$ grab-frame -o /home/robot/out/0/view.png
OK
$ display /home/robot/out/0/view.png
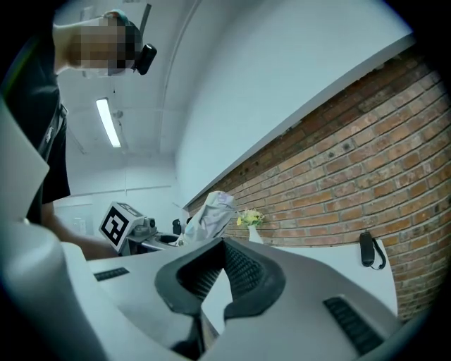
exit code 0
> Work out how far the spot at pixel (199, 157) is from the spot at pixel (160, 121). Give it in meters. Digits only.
1.41
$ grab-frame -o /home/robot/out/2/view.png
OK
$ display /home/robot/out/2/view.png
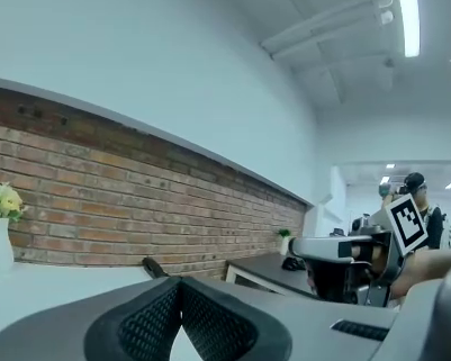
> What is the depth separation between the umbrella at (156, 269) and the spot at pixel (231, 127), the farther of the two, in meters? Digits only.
0.42
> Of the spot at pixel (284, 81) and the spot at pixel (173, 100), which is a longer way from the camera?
spot at pixel (284, 81)
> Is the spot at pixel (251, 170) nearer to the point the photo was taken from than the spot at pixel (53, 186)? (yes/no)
no
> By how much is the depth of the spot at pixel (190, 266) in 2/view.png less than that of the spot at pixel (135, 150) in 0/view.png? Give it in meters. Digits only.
1.25
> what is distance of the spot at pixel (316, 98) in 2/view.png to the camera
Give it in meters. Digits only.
2.71
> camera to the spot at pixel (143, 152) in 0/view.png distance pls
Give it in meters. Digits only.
2.38
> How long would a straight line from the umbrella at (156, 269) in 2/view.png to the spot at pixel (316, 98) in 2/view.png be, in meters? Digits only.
3.28
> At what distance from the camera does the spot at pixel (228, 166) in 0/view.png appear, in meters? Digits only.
0.82
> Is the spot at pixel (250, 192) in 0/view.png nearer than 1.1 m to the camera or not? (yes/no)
yes
